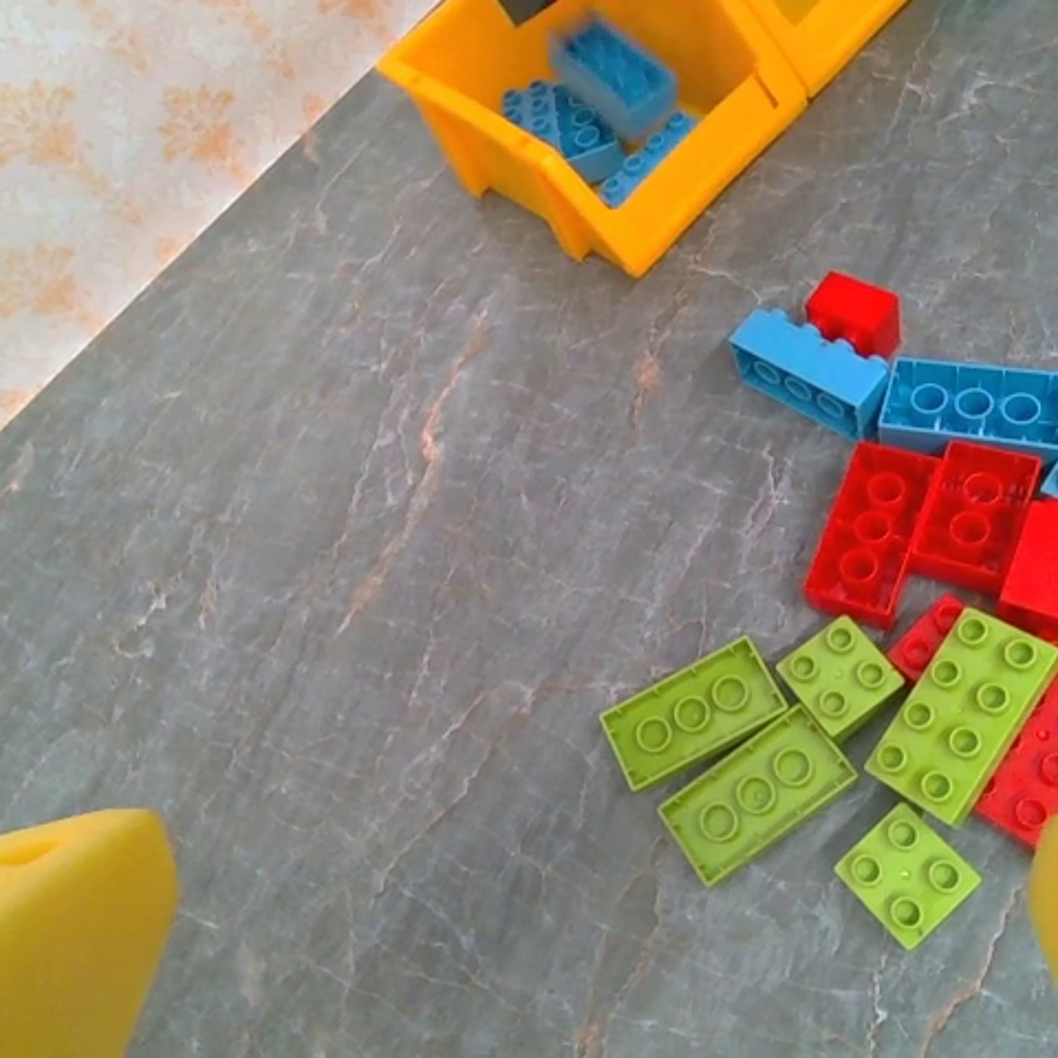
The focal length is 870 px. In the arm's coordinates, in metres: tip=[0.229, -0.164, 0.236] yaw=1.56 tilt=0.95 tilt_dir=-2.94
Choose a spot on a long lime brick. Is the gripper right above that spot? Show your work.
Long lime brick: pixel (787, 772)
Going straight down, the gripper lands at: (808, 929)
Offset right in the image ≈ -0.001 m
Offset up in the image ≈ 0.050 m
Image right, in the arm's axes = (cos(yaw), sin(yaw)) = (cos(1.56), sin(1.56)) = (0.011, 1.000)
Image up, in the arm's axes = (-sin(yaw), cos(yaw)) = (-1.000, 0.011)
Move = offset right × image right + offset up × image up = -0.001 × (0.011, 1.000) + 0.050 × (-1.000, 0.011) = (-0.050, 0.000) m
Goal = tip + move = (0.229, -0.164) + (-0.050, 0.000) = (0.179, -0.164) m
Length of the move = √((-0.050)² + 0.000²) = 0.050 m
Lined up (within 0.02 m)? 0.050 ≥ 0.02, so no
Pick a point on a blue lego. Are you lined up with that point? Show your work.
Blue lego: pixel (816, 375)
Going straight down, the gripper lands at: (808, 929)
Offset right in the image ≈ 0.029 m
Offset up in the image ≈ 0.194 m
Image right, in the arm's axes = (cos(yaw), sin(yaw)) = (cos(1.56), sin(1.56)) = (0.011, 1.000)
Image up, in the arm's axes = (-sin(yaw), cos(yaw)) = (-1.000, 0.011)
Move = offset right × image right + offset up × image up = 0.029 × (0.011, 1.000) + 0.194 × (-1.000, 0.011) = (-0.194, 0.031) m
Goal = tip + move = (0.229, -0.164) + (-0.194, 0.031) = (0.035, -0.133) m
Length of the move = √((-0.194)² + 0.031²) = 0.196 m
Lined up (within 0.02 m)? 0.196 ≥ 0.02, so no
